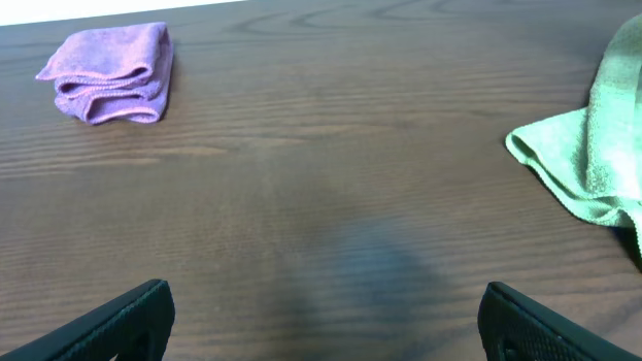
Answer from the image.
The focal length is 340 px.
Q1. Depth-wise, the surface at x=303, y=294 or the surface at x=10, y=142: which comes first?
A1. the surface at x=303, y=294

Q2. Depth-wise, the surface at x=324, y=210 or the surface at x=288, y=63: which comes first?
A2. the surface at x=324, y=210

Q3. Depth-wise, the surface at x=584, y=178 or the surface at x=349, y=301: which comes first?
A3. the surface at x=349, y=301

